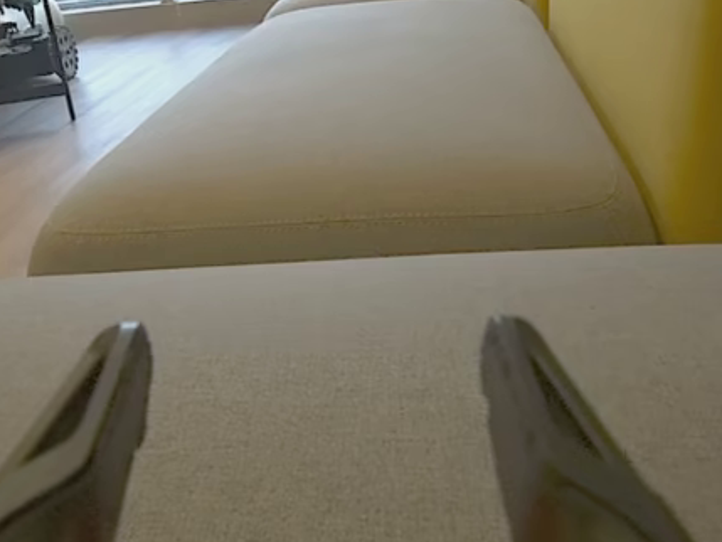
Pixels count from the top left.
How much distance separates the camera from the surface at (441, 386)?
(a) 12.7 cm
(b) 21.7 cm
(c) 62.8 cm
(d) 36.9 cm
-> d
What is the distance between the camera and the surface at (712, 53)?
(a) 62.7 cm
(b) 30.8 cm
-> a
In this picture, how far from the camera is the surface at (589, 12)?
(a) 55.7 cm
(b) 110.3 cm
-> b
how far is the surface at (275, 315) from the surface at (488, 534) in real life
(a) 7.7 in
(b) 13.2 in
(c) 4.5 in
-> a
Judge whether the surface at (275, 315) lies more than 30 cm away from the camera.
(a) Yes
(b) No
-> a
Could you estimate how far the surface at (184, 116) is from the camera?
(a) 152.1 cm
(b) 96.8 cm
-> b
